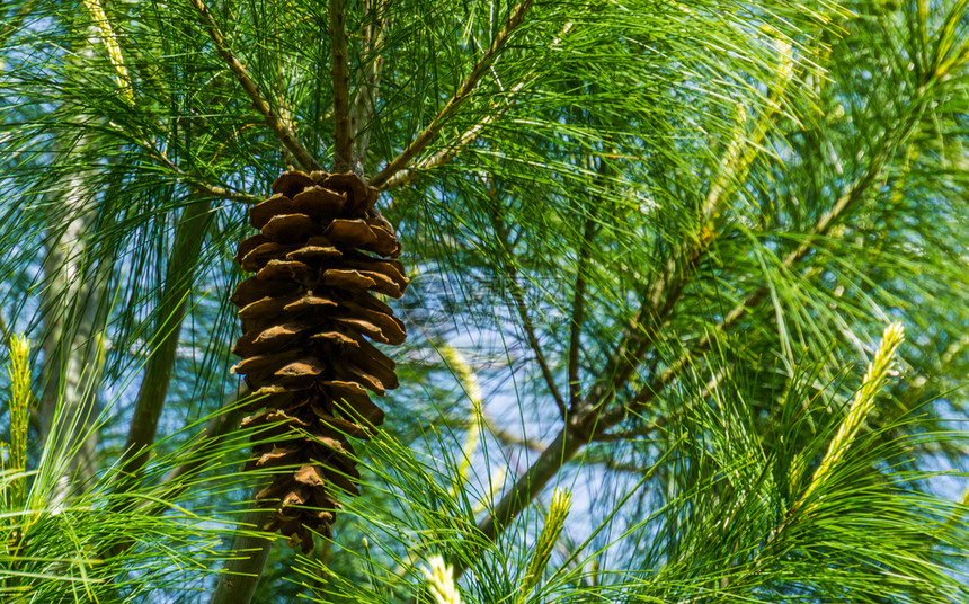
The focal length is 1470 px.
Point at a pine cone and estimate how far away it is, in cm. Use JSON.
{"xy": [316, 337], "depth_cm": 67.4}
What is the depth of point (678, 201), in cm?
79.5
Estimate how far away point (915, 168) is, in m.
0.940
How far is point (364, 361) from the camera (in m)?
0.692
